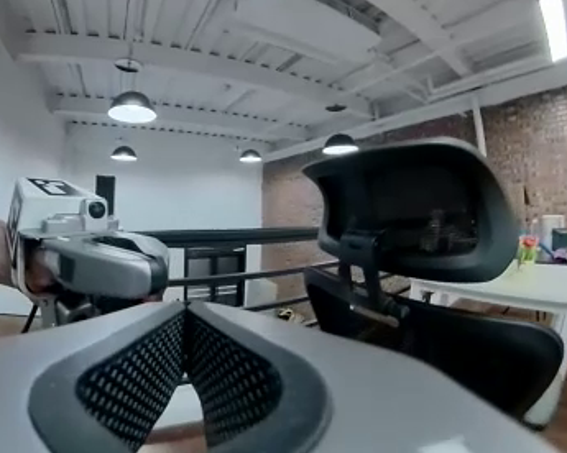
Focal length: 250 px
Operator: The spot at pixel column 239, row 86 and the spot at pixel column 158, row 205: which of them is farther from the lens?
Robot: It's the spot at pixel column 158, row 205.
Operator: Depth reading at the spot at pixel column 345, row 41?
Robot: Looks like 220cm.
Operator: From where this photo was taken, how far away is the spot at pixel column 403, row 118?
Robot: It's 414cm away.
Operator: Of the spot at pixel column 308, row 132 and the spot at pixel column 355, row 25, which has the smaller depth?
Robot: It looks like the spot at pixel column 355, row 25 is nearer.
